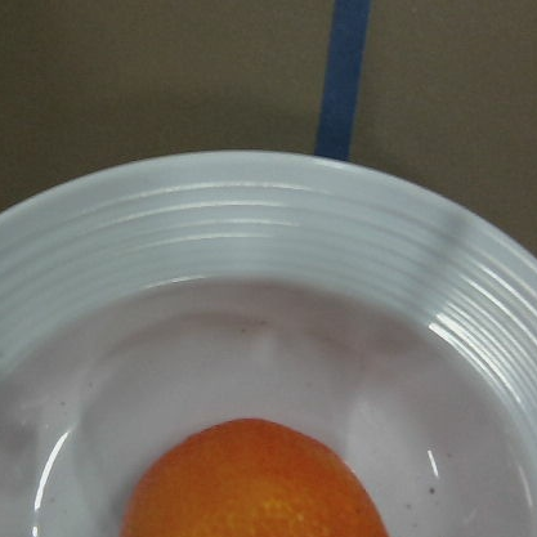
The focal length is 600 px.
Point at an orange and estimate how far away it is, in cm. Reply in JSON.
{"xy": [259, 488], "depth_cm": 13.3}
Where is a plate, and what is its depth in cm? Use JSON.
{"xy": [177, 224], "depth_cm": 13.6}
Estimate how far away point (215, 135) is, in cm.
16.9
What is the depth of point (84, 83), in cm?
16.6
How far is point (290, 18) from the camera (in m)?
0.167
